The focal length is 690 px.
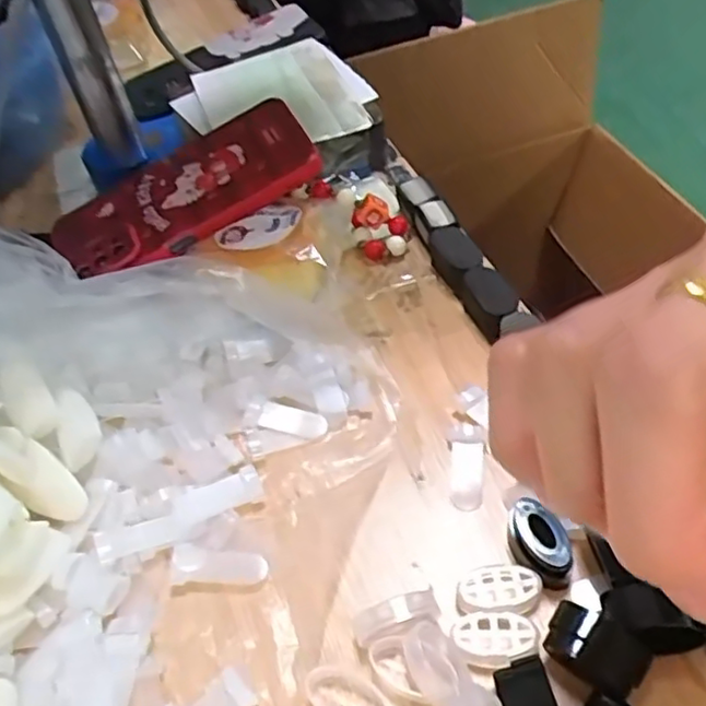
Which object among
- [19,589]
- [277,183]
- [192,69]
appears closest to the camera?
[19,589]

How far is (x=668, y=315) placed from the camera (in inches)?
4.85

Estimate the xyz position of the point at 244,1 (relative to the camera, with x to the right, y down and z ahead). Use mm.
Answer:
(-100, -322, 636)

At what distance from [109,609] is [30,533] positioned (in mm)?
45

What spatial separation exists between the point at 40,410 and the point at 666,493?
0.283 metres

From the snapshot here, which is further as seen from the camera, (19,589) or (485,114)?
(485,114)

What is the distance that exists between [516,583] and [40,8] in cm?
37.5

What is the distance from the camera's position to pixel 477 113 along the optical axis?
2.974ft

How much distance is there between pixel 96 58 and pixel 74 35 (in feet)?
0.051

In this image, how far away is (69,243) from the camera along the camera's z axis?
41.1cm

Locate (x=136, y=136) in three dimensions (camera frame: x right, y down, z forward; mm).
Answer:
(-138, -138, 443)

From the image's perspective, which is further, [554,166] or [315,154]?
[554,166]

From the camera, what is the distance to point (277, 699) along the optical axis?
257 mm

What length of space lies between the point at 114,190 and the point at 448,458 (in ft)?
0.861

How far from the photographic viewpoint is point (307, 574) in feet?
0.941

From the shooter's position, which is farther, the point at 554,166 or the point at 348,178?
the point at 554,166

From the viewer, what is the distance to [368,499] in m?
0.305

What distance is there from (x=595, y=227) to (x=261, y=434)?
2.870 ft

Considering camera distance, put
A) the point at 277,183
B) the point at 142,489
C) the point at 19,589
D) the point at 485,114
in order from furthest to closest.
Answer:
1. the point at 485,114
2. the point at 277,183
3. the point at 142,489
4. the point at 19,589

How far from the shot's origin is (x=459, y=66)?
84.7 centimetres

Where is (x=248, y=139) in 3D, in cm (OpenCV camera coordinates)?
(-6.1, -12.5, 40.7)

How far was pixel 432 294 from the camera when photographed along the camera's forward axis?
0.384 meters

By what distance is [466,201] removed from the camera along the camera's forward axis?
3.234ft
